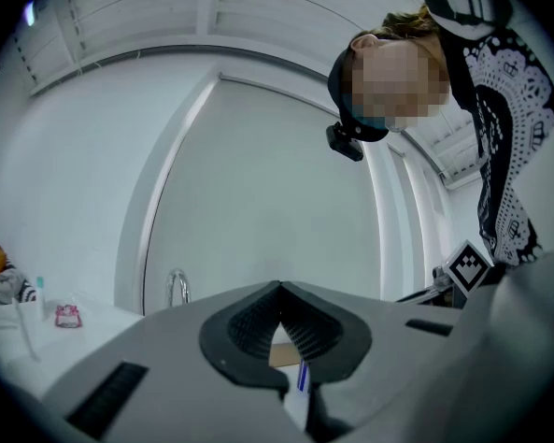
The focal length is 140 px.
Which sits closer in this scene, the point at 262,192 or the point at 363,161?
the point at 262,192

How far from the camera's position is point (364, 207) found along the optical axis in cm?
103.4

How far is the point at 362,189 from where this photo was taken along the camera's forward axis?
107.5cm

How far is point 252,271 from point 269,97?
55.29 inches

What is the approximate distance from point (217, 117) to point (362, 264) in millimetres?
1481

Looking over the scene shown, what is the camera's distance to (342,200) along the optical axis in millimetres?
969

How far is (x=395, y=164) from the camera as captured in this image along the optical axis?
146.3cm

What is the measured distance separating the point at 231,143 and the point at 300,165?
48.1 cm

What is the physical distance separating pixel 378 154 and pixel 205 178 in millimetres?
1517

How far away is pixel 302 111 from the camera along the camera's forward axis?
1089 mm

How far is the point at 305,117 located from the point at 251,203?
991mm

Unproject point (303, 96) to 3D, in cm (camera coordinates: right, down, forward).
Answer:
(25.6, -125.5, 111.5)

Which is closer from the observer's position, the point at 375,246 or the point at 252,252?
the point at 252,252

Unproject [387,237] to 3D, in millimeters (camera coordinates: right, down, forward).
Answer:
(915, 144, 990)

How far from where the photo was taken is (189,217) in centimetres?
64.4

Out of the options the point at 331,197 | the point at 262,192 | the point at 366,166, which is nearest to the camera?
the point at 262,192

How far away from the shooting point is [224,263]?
651mm

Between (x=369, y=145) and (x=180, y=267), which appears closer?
(x=180, y=267)

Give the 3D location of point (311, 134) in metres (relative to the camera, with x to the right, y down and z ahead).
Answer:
(0.287, -0.732, 1.041)

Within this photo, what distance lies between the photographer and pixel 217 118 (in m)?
0.813

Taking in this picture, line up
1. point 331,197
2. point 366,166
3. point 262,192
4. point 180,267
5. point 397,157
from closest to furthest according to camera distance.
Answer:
point 180,267
point 262,192
point 331,197
point 366,166
point 397,157

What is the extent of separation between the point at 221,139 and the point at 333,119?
1193 millimetres

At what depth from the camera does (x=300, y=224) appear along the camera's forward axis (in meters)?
0.818
